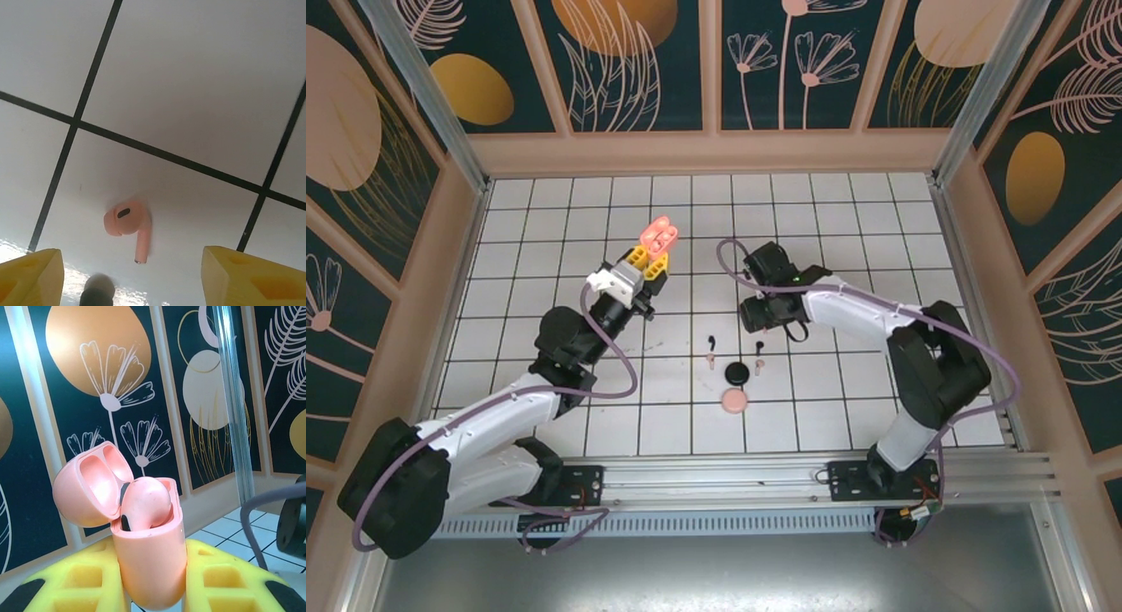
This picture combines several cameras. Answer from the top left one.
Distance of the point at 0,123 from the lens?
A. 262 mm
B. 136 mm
B.
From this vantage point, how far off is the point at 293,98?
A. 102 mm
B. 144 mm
B.
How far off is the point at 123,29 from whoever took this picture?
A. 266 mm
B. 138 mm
B.
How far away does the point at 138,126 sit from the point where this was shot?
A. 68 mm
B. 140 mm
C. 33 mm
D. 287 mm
B.
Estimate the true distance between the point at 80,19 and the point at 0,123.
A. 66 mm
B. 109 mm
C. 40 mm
A.
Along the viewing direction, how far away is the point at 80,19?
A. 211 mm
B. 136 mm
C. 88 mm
B.
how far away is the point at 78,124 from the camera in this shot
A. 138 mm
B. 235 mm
A.
